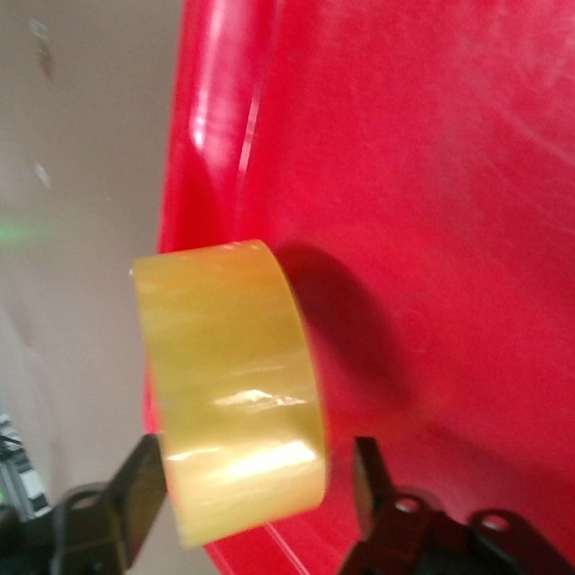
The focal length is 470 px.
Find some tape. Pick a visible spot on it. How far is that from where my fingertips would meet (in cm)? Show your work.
Where the fingertips would meet: pixel (262, 458), depth ≈ 16.4 cm
Tape: pixel (231, 383), depth ≈ 13.2 cm
Forward = object depth - fingertip depth = 13.2 - 16.4 = -3.2 cm
Right of the fingertips ≈ -0.7 cm
Down from the fingertips ≈ -3.3 cm
Total distance = sqrt(forward^2 + right^2 + down^2) = sqrt((-3.2)^2 + (-0.7)^2 + (-3.3)^2) = 4.6 cm
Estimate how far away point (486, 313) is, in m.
0.15
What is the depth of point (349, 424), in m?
0.20
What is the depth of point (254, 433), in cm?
13.1
